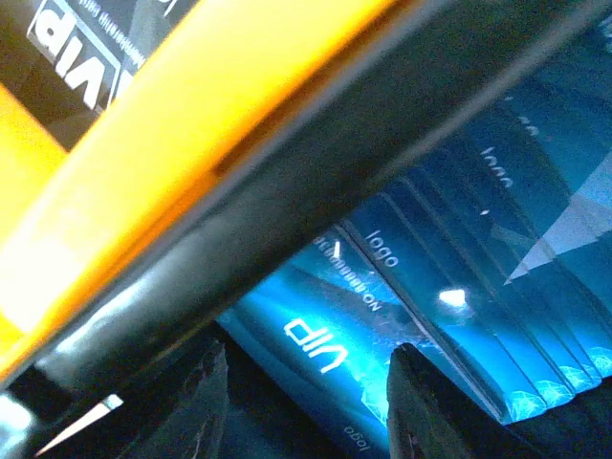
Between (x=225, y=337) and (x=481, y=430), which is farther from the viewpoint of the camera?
(x=225, y=337)

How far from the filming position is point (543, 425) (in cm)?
12.1

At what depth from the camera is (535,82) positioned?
0.093m

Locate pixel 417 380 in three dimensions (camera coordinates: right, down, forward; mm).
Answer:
(21, 29, 71)

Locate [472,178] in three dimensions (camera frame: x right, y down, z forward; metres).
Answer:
(0.045, -0.013, 0.099)

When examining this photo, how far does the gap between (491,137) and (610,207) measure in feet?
0.121

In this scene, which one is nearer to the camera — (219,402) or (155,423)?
(155,423)

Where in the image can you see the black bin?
(316, 182)

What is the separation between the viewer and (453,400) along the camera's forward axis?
62mm

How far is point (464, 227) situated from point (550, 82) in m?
0.041

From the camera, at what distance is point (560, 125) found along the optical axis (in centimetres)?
9.5

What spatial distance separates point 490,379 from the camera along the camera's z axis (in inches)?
4.61

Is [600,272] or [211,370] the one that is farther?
[600,272]

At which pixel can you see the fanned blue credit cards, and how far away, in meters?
[459,239], 0.104 meters

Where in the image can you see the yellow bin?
(191, 115)

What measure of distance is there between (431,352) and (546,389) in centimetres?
4.2

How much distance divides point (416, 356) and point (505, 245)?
45 millimetres

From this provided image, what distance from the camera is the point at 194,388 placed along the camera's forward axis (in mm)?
69

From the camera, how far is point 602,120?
0.093 m

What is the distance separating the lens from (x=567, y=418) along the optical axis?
0.119 m
